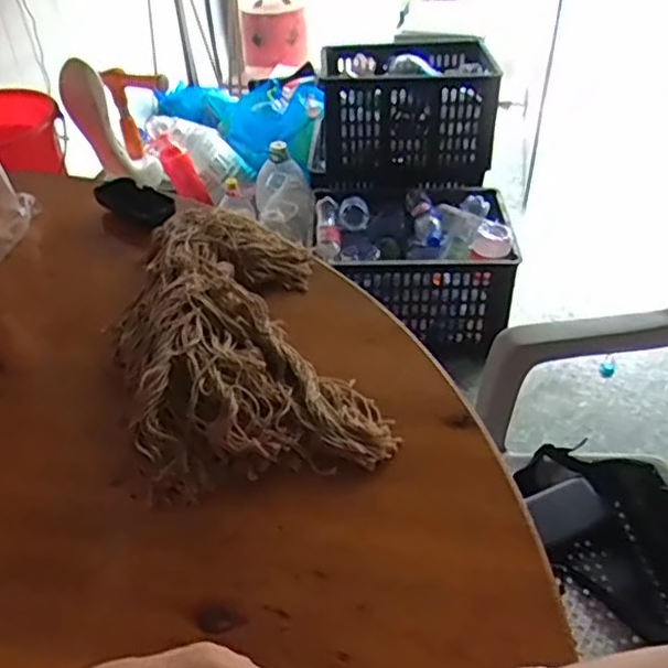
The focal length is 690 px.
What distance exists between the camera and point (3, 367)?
0.646 metres

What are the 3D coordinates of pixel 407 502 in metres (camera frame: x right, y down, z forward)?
(0.055, 0.126, 0.517)

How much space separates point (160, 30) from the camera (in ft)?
7.928

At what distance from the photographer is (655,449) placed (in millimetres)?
1498

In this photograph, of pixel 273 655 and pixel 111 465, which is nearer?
pixel 273 655

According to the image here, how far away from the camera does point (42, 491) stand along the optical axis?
540 millimetres

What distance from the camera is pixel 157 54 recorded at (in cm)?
244.3

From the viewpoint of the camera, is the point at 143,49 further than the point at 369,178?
Yes

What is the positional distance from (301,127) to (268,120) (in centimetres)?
12.0

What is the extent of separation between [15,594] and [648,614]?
2.368ft

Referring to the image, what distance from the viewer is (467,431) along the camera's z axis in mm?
565

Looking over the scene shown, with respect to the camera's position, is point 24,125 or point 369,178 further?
point 369,178

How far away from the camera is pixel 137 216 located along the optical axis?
0.827 meters

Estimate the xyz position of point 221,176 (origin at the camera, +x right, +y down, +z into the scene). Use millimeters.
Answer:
(-346, -480, 2117)

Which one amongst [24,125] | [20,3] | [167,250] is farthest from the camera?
[20,3]

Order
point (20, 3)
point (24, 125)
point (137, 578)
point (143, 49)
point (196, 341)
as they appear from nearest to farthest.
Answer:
1. point (137, 578)
2. point (196, 341)
3. point (24, 125)
4. point (20, 3)
5. point (143, 49)

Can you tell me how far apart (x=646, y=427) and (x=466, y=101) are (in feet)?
2.818

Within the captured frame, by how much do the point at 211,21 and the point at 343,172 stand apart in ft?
4.260

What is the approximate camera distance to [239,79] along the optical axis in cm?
272.4

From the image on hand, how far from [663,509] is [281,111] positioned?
1.671 meters

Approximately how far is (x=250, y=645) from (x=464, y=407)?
257mm

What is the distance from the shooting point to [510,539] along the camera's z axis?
488 millimetres

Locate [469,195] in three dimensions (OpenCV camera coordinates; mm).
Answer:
(330, -338, 1690)
